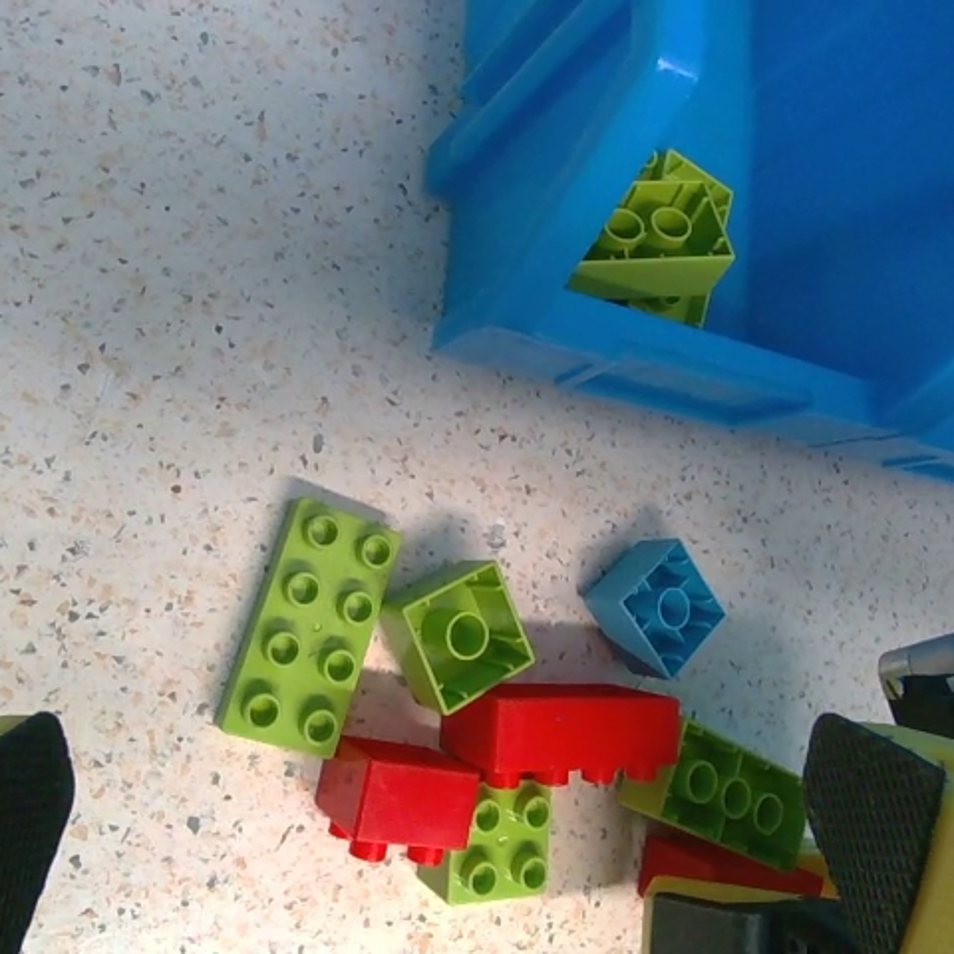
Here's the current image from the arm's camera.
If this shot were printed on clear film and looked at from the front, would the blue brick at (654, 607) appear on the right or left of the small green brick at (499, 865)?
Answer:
right
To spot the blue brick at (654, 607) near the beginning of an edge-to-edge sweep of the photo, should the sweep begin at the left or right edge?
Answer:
right
